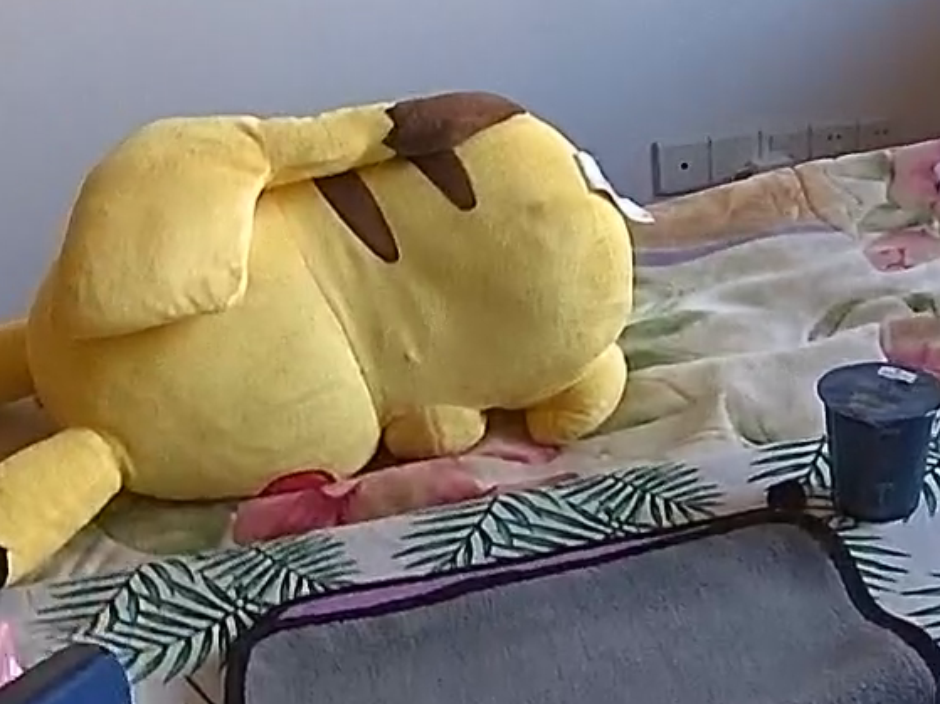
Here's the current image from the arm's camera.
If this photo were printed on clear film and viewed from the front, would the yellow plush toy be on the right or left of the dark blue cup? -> Left
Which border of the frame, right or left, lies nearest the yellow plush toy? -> Left
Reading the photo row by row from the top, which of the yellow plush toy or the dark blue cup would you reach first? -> The yellow plush toy
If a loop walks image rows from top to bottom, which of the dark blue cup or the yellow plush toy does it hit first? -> The yellow plush toy
